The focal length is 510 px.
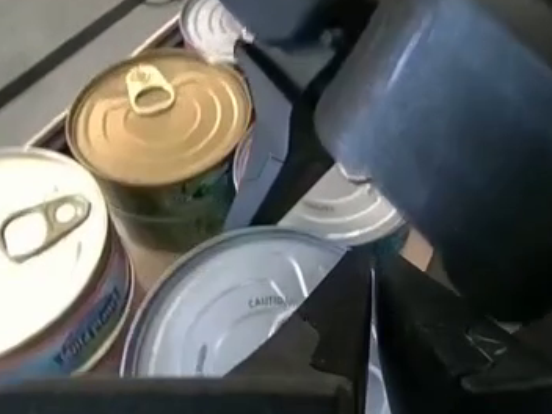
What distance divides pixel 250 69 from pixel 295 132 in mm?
22

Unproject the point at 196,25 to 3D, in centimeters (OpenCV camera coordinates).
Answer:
(-4.6, -10.6, 29.6)

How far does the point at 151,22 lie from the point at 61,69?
1.153 ft

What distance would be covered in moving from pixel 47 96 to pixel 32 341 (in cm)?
164.0

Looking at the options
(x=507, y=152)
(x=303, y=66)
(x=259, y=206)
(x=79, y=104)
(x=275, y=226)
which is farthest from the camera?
(x=79, y=104)

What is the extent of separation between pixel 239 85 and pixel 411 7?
207 millimetres

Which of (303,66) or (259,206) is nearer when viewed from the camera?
(303,66)

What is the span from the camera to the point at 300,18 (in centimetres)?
12.8

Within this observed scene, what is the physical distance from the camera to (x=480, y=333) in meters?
0.067

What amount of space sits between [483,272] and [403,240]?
0.156 m

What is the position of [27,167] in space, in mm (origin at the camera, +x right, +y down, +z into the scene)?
(-96, -16, 205)

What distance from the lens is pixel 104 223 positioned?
7.52 inches

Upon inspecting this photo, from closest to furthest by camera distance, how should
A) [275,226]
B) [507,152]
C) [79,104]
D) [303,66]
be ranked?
[507,152] < [303,66] < [275,226] < [79,104]

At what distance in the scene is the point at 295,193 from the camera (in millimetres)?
185

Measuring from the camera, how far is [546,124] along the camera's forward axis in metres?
0.059

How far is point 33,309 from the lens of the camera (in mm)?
174

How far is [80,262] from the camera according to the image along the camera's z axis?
0.600 feet

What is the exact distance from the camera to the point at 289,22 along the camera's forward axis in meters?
0.130

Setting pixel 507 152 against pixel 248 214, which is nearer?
pixel 507 152

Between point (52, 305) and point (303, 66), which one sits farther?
point (52, 305)

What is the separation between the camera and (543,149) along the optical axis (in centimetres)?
6.1

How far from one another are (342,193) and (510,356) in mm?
165

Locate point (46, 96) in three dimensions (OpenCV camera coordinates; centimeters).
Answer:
(-71.0, -34.6, 163.5)
